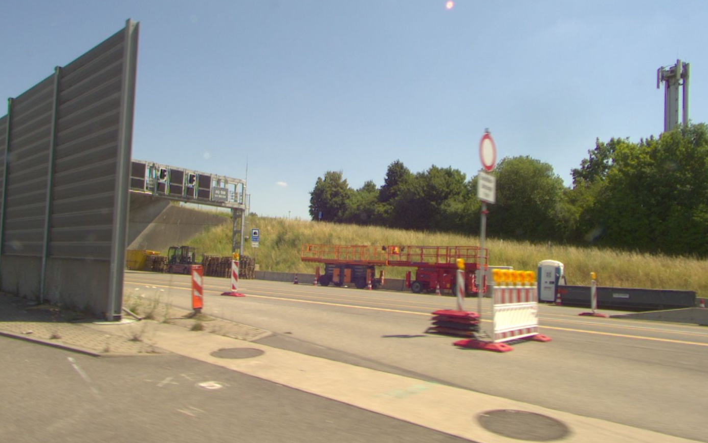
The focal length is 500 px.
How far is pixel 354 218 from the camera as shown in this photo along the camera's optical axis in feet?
249

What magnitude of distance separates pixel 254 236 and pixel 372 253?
16.6 m

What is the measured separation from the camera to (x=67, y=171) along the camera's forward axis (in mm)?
11764

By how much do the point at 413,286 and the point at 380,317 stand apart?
65.9 feet

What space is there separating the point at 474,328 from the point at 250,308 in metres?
6.24

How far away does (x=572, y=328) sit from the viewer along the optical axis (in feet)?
42.3

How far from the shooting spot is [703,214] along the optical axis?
137 ft

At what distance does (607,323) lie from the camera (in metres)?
15.5

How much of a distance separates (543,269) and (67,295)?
24.6m

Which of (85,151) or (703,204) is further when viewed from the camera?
(703,204)

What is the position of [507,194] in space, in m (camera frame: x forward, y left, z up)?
(59.10, -17.43, 2.88)

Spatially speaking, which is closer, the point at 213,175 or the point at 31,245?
the point at 31,245

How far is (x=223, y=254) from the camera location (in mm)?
52457

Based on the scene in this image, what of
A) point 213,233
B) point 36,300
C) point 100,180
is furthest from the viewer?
point 213,233

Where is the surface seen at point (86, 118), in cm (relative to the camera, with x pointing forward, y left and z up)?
(1131, 623, 230)

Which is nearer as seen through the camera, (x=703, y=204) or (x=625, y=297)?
(x=625, y=297)

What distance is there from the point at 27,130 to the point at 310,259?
969 inches

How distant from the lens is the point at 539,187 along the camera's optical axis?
55057 mm

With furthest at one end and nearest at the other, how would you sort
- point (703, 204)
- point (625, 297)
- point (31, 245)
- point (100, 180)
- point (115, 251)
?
point (703, 204) → point (625, 297) → point (31, 245) → point (100, 180) → point (115, 251)

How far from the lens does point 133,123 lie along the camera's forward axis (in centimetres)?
984

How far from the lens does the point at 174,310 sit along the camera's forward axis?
1099 centimetres

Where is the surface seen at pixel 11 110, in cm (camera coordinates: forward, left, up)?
(1493, 1062, 329)

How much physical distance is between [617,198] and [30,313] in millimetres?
49865
